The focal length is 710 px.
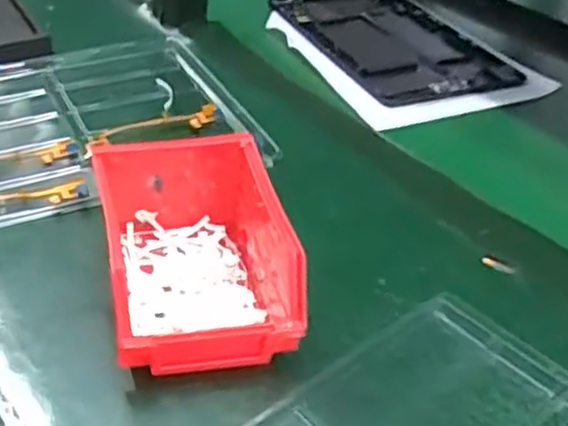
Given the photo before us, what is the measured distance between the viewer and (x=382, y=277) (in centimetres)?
50.0

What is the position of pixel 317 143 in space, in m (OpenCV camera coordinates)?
(0.023, -0.056, 0.614)

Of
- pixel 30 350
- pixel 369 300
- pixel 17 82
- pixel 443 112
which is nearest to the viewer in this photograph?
pixel 30 350

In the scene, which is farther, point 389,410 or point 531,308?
point 531,308

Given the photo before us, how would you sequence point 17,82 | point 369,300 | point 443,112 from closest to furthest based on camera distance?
point 369,300 → point 17,82 → point 443,112

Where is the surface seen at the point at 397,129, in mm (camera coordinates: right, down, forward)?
(92, -70, 671)

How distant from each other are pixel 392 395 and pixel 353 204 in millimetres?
176

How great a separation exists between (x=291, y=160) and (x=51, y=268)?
219 millimetres

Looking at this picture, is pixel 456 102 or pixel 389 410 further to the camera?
pixel 456 102

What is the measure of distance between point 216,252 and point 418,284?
5.27 inches

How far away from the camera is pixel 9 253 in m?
0.466

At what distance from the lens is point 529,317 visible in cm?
49.0

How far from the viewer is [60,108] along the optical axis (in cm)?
61.3

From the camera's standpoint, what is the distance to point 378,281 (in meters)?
0.497

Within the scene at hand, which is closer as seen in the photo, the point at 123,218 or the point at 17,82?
the point at 123,218

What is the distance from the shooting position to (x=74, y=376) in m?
0.394

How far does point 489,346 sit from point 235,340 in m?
0.161

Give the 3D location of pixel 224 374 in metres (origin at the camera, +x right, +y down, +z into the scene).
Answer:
(-0.034, 0.092, 0.404)

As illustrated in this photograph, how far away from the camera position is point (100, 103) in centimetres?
62.5

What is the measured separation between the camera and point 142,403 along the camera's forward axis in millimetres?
389

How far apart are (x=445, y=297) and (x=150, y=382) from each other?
0.659 ft

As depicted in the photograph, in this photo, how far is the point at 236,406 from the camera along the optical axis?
38.7 centimetres

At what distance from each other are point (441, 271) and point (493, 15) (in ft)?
1.643
